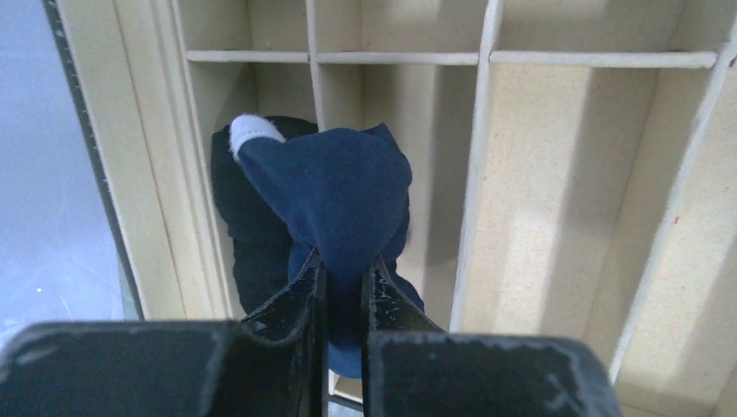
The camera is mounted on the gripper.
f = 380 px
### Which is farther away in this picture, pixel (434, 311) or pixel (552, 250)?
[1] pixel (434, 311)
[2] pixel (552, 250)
1

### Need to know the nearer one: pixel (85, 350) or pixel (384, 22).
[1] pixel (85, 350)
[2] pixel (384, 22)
1

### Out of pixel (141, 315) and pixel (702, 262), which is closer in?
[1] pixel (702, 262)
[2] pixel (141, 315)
1

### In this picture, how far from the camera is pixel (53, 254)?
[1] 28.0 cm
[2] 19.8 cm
1

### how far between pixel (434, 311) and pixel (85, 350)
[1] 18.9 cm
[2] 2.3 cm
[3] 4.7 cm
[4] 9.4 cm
1

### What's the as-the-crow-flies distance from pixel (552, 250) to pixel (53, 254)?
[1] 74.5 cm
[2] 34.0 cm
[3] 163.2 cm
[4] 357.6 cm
2

